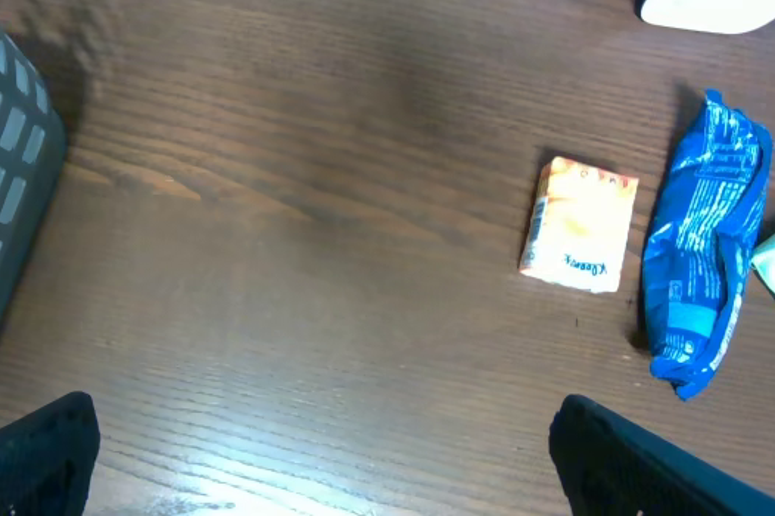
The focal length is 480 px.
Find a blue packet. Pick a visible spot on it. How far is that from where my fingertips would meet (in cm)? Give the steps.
Where the fingertips would meet: pixel (317, 421), depth ~ 9.5 cm
Blue packet: pixel (709, 211), depth ~ 30.0 cm
Ahead = object depth - fingertip depth = 30.0 - 9.5 = 20.5 cm
Right of the fingertips ~ 24.6 cm
Down from the fingertips ~ -6.0 cm
Total distance = sqrt(ahead**2 + right**2 + down**2) = sqrt(20.5**2 + 24.6**2 + (-6.0)**2) = 32.6 cm
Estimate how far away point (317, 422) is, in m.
0.303
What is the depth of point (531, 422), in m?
0.302
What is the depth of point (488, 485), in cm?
29.7
